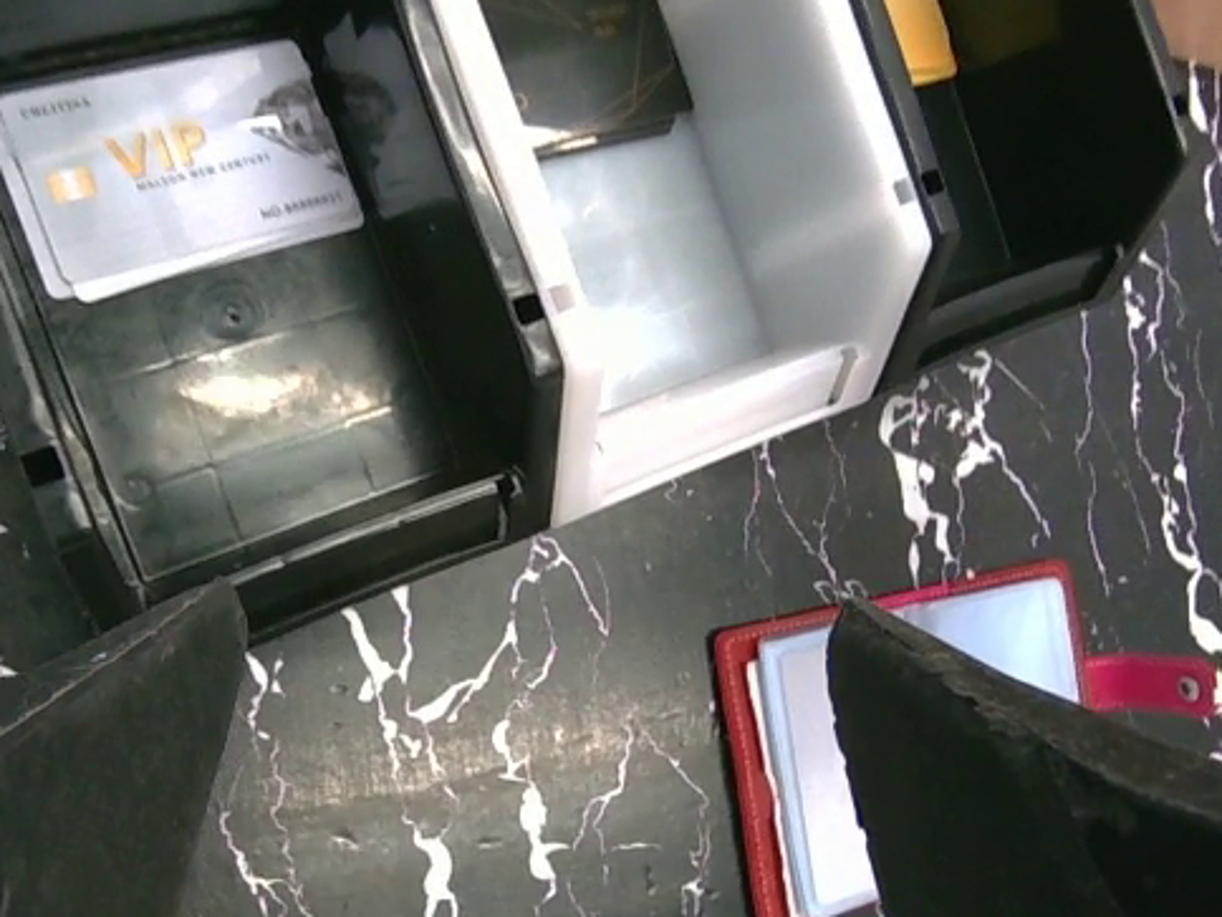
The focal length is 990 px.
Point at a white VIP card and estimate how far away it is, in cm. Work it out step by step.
Pixel: (147, 175)
Edges: (17, 206), (326, 120)
Apparent size = √((326 − 17)² + (206 − 120)²) = 321 px
Actual size ≈ 9.0 cm
Distance from the camera = focal length × actual size ÷ apparent size = 990 × 9.0 ÷ 321 = 27.8 cm
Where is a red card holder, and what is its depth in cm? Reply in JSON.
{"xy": [1119, 683], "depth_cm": 38.4}
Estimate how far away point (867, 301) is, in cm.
29.9
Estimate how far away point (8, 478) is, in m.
0.267
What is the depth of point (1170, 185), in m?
0.329
